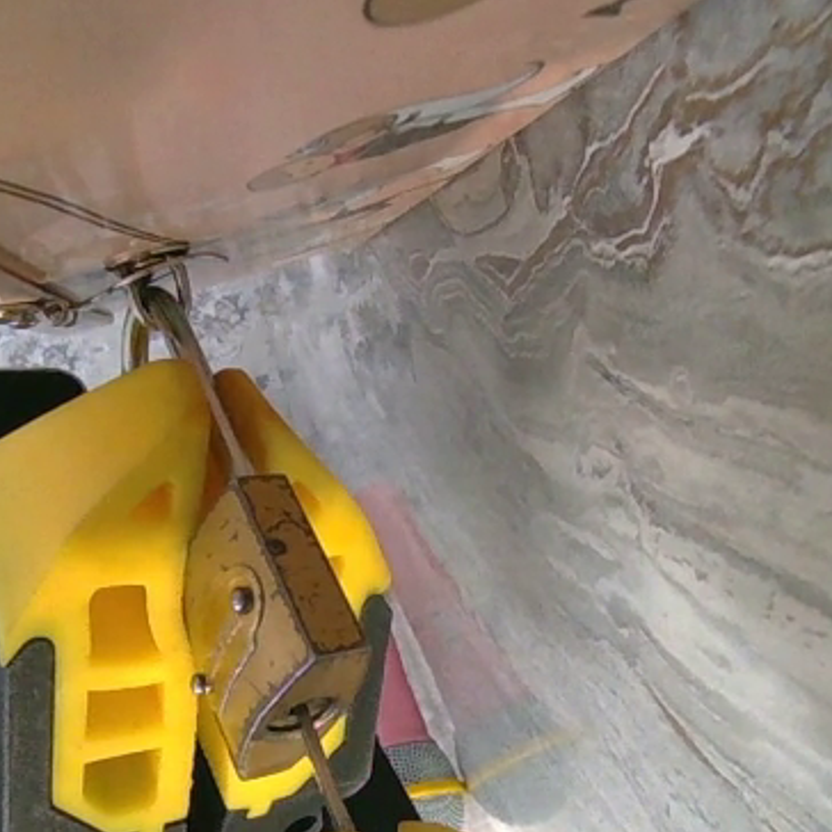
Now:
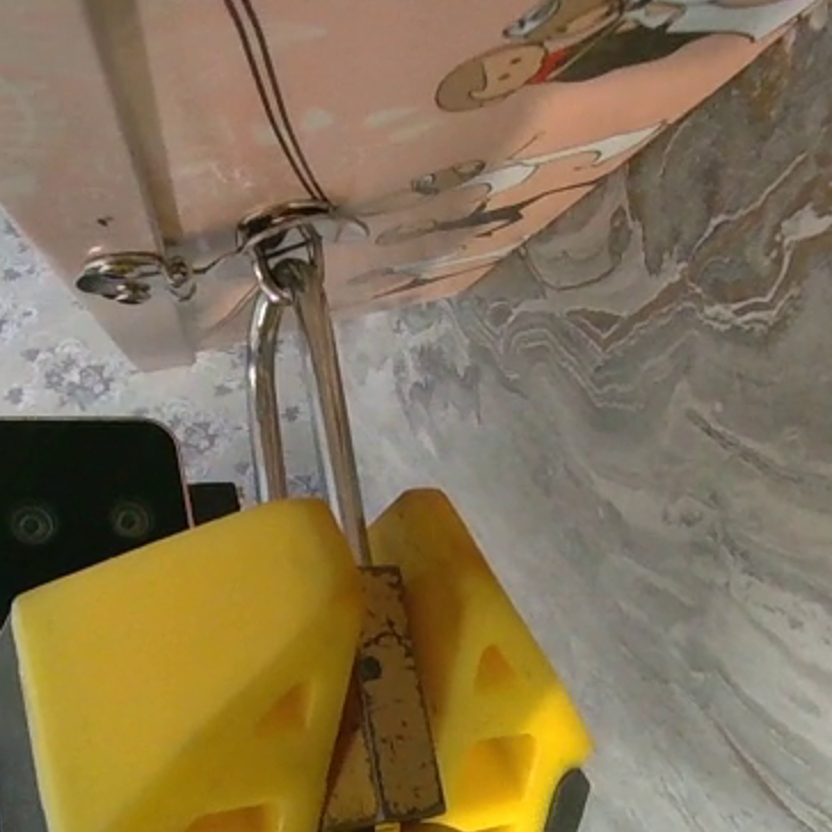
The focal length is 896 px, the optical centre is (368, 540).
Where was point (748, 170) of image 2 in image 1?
[613, 90]
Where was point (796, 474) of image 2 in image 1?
[687, 417]
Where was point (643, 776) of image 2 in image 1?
[588, 735]
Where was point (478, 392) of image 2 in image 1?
[411, 349]
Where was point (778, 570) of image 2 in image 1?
[680, 519]
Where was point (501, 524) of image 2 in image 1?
[444, 484]
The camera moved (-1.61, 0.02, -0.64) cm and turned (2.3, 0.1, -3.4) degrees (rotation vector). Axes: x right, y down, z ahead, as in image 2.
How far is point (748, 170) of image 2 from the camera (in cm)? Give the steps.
In image 1: (613, 90)
Lens distortion: small
Corrected for the turn = (613, 90) rotated by (-2.3, -0.1, 3.4) degrees = (631, 149)
Disparity in x = 631 - 748 = -117 px
Pixels from centre = 631 - 368 = 263 px
Depth = (focal length · move right - pixels from centre · move ahead) / disparity = (896 · (-1.61) - 263 · (-0.64)) / (-117) = (-1442.56 - (-168.32)) / (-117) = -1274.24 / (-117) = 10.9 cm
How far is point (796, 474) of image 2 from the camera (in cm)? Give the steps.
In image 1: (687, 417)
Lens distortion: small
Corrected for the turn = (687, 417) rotated by (-2.3, -0.1, 3.4) degrees = (690, 472)
Disparity in x = 690 - 796 = -106 px
Pixels from centre = 690 - 368 = 322 px
Depth = (focal length · move right - pixels from centre · move ahead) / disparity = (896 · (-1.61) - 322 · (-0.64)) / (-106) = (-1442.56 - (-206.08)) / (-106) = -1236.48 / (-106) = 11.7 cm
